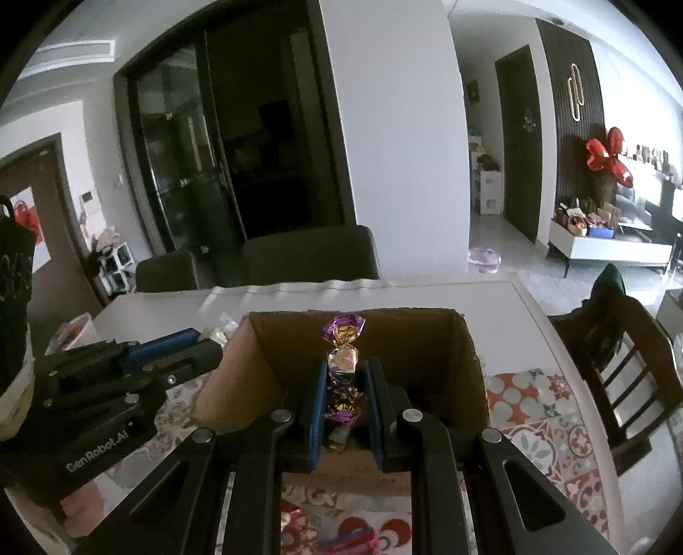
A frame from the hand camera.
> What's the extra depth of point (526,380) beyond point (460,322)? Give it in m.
0.076 metres
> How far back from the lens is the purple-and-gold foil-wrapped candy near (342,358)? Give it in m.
0.115 metres
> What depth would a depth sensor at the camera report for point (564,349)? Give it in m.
0.324 metres
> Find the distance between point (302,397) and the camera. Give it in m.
0.090 metres
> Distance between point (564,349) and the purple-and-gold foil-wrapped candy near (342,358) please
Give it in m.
0.432 metres
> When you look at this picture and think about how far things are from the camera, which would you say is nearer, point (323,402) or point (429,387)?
point (323,402)
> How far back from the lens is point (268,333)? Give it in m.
0.295 metres
